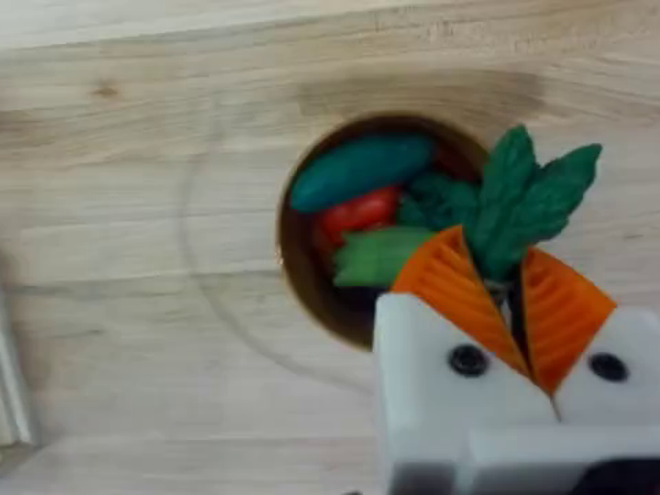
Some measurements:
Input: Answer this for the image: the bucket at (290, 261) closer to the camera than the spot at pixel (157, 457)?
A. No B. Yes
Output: B.
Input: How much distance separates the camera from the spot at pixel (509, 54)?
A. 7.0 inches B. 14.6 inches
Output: B.
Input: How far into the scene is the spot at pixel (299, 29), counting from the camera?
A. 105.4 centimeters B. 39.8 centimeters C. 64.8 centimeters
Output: B.
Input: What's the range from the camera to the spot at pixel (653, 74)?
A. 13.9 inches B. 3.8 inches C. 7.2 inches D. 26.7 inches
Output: A.
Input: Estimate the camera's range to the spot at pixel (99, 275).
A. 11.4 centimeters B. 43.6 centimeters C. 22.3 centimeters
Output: B.
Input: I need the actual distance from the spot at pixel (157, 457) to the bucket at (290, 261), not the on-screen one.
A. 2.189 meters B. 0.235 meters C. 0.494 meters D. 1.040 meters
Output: B.
